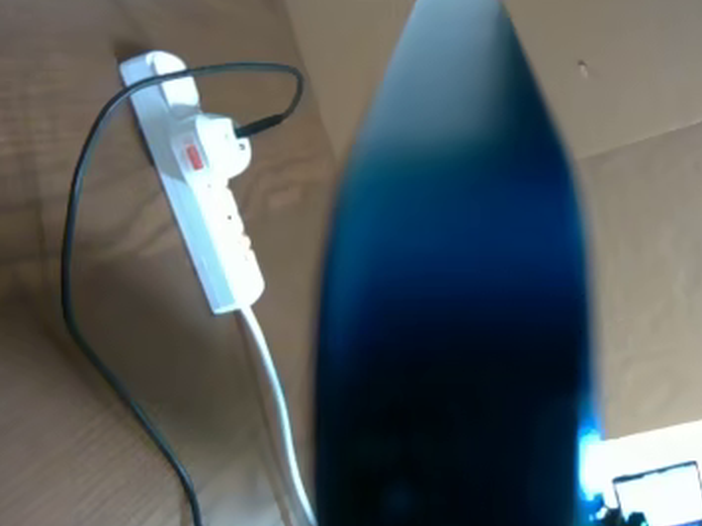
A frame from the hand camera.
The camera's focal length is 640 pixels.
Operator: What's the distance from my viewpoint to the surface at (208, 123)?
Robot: 19.4in
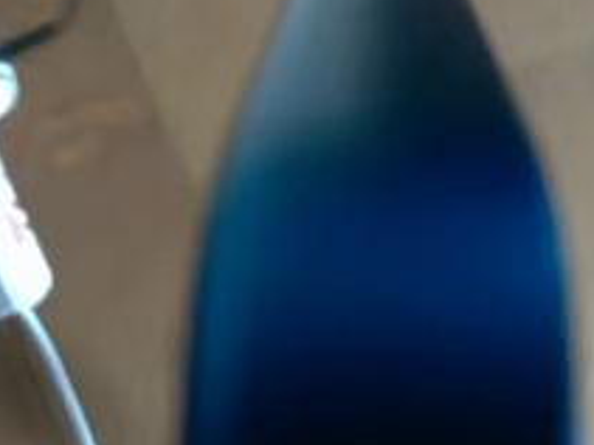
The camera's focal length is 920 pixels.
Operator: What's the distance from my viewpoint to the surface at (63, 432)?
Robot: 21.7in
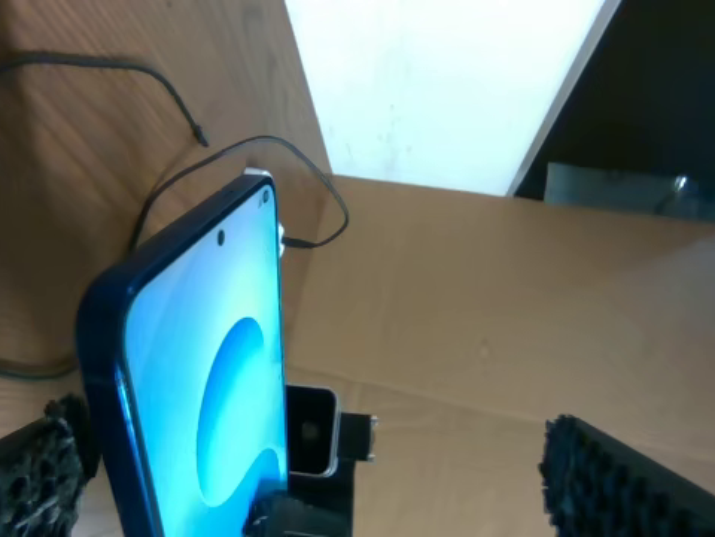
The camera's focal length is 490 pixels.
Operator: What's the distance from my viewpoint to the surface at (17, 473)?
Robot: 2.9in
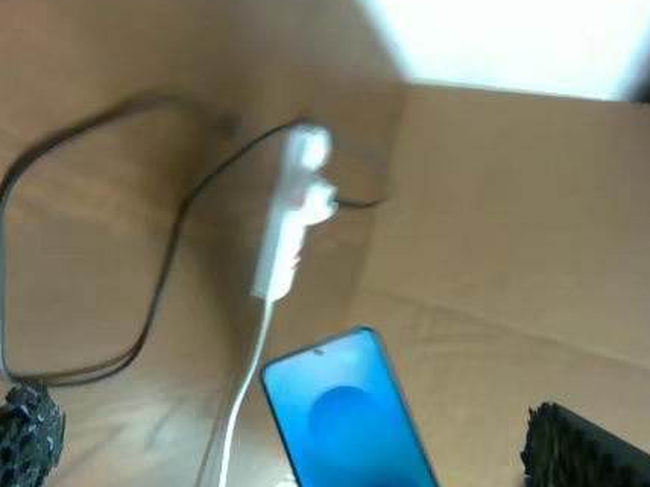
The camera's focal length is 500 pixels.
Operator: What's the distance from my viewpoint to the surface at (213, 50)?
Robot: 16.6in
